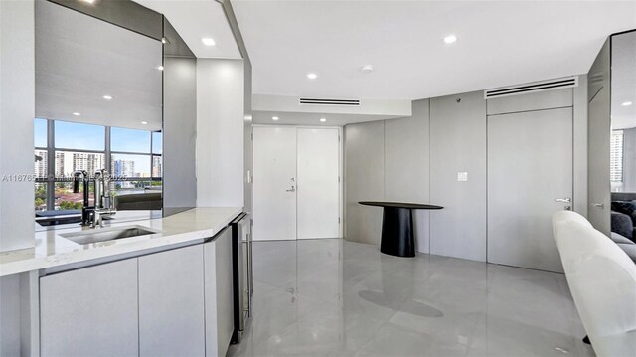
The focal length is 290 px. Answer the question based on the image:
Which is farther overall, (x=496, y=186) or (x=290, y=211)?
(x=290, y=211)

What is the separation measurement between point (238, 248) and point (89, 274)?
3.26 ft

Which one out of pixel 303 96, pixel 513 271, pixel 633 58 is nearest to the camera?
pixel 633 58

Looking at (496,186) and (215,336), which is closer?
(215,336)

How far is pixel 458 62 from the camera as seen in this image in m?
3.12

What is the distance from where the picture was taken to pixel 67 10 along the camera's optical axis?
169 cm

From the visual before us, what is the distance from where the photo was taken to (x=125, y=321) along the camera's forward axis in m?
1.27

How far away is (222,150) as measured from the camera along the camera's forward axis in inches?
103

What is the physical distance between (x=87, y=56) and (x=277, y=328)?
90.6 inches

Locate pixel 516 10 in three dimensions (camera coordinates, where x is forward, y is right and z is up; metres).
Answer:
(2.15, 1.48, 1.25)

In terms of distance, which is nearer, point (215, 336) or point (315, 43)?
point (215, 336)

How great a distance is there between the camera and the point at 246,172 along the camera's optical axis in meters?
2.80

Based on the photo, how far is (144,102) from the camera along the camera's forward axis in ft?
6.90

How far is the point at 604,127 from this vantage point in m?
2.81

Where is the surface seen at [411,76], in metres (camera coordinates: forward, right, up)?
(3.58, 1.16, 1.27)

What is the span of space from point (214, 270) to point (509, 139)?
409cm

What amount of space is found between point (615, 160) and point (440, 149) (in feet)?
6.77

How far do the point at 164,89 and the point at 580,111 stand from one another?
454 cm

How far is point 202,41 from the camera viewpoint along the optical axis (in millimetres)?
2299

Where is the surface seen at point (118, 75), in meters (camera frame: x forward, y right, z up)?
(1.95, -1.34, 0.70)

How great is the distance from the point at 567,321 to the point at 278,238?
4191 millimetres

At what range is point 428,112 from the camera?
460 cm

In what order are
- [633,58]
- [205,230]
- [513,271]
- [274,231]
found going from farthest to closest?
[274,231], [513,271], [633,58], [205,230]
